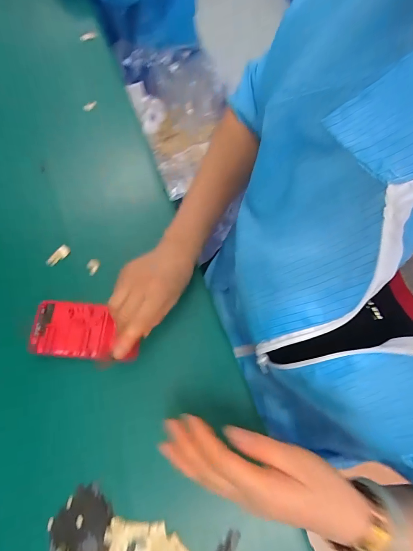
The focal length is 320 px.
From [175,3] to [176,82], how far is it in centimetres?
18.0

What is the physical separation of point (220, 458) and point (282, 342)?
98mm

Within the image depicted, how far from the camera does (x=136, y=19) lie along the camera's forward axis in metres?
0.746

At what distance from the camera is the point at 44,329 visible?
1.229 ft

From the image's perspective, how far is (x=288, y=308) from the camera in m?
0.244

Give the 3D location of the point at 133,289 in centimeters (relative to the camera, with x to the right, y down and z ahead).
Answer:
(-8.0, 1.5, 35.2)

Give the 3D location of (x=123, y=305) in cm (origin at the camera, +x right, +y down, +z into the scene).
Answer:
(-8.9, 3.3, 34.8)

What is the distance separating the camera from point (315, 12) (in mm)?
234

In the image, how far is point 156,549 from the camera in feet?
1.011

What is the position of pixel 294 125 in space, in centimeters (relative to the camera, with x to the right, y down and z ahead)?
(6.3, -10.7, 23.3)

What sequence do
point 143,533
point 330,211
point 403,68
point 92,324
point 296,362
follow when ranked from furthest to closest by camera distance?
point 92,324
point 143,533
point 296,362
point 330,211
point 403,68

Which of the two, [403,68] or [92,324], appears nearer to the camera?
[403,68]

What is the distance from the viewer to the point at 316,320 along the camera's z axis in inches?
8.85

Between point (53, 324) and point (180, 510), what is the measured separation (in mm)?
239

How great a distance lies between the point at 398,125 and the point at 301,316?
0.131 metres

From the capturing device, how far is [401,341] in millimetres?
192

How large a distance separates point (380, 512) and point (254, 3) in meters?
1.470

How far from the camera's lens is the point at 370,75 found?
0.651 feet

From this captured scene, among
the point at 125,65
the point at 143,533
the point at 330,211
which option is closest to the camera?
the point at 330,211

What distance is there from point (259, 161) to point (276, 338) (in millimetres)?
145

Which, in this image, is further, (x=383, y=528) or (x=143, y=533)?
(x=143, y=533)

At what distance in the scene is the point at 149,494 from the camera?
32.8 cm

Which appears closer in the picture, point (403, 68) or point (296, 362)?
point (403, 68)
